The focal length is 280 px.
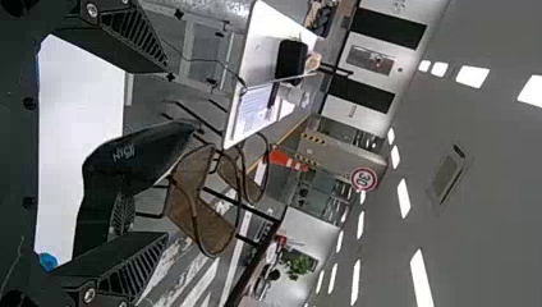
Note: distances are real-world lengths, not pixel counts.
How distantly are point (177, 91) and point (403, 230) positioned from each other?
4415 millimetres

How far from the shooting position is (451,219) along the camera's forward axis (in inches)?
131.80

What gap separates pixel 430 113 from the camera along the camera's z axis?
5910 mm

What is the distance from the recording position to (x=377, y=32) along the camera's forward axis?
906.8 cm

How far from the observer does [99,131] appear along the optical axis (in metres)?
0.464

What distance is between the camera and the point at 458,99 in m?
4.668

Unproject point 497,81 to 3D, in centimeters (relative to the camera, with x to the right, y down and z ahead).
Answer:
(297.3, -93.6, 359.5)

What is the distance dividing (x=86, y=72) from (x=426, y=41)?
10.251m

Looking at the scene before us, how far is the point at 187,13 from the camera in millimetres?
1162

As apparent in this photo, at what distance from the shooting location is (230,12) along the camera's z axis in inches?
83.06

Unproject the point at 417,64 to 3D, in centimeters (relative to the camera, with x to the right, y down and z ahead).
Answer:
(469.8, -283.2, 884.3)

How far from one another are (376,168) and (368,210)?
123.1cm

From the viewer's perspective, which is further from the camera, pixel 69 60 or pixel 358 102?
pixel 358 102

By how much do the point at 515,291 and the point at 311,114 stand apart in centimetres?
761.8

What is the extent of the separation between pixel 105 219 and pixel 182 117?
195.4 cm

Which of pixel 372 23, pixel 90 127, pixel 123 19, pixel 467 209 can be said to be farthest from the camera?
pixel 372 23

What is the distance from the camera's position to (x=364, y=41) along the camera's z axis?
364.52 inches

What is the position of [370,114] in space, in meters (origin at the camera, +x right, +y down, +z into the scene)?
(3.455, -1.332, 9.672)

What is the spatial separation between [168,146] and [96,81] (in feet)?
0.879

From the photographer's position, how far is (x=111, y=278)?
0.126 m

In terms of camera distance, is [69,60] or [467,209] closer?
[69,60]

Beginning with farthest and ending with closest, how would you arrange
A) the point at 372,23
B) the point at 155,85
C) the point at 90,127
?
the point at 372,23
the point at 155,85
the point at 90,127

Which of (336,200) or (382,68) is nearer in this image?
(382,68)
